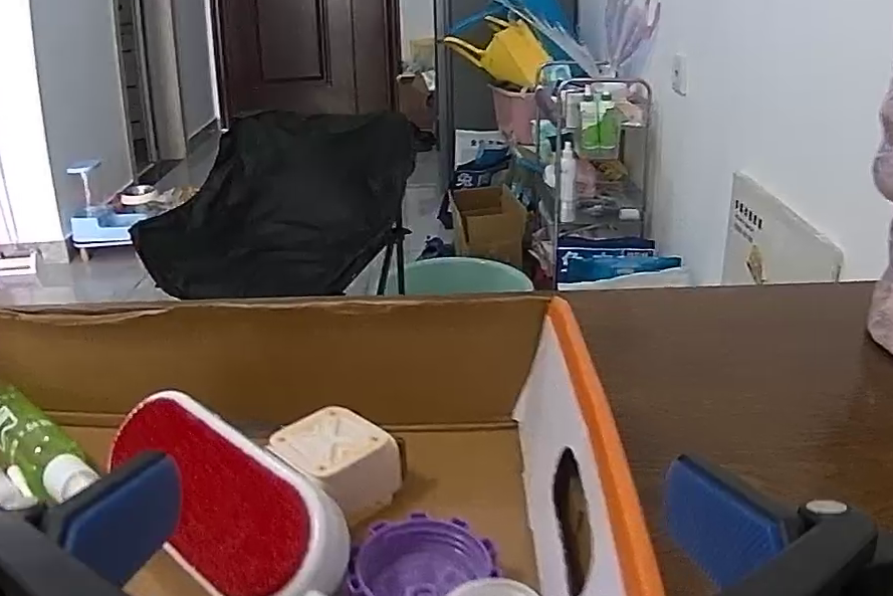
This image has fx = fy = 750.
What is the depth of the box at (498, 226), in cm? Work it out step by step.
True size ≈ 20.2 cm
Edge pixels: (455, 226), (524, 226)
Apparent size = 524 - 455 = 69 px
Distance = focal length · true size / apparent size = 750 · 20.2 / 69 = 219.6 cm
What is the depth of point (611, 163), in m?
1.874
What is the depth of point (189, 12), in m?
4.032
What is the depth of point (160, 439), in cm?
28.9
